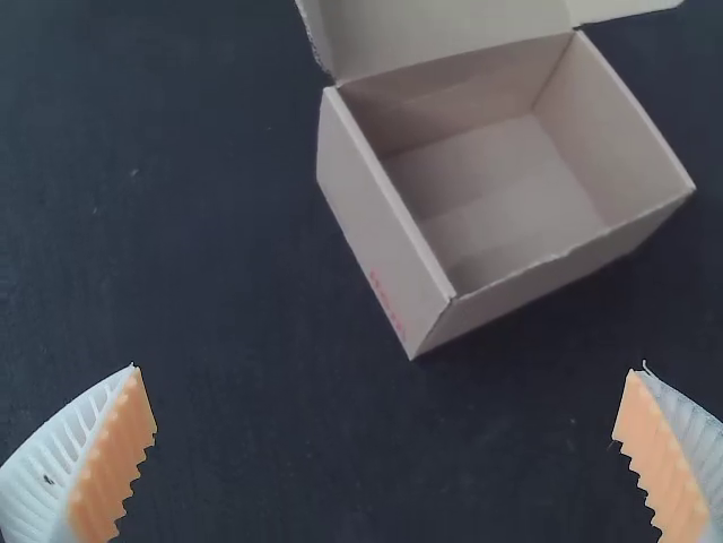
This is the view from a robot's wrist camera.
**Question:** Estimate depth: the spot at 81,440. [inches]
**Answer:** Looks like 3.9 inches.

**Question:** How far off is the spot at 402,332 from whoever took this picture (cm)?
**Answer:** Maybe 33.7 centimetres.

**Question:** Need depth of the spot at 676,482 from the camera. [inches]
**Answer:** Somewhere near 3.7 inches.

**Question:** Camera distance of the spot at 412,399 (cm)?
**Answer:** Maybe 33.7 centimetres.

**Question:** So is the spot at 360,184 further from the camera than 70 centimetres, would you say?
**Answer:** no

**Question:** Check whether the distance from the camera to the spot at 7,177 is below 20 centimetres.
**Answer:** no

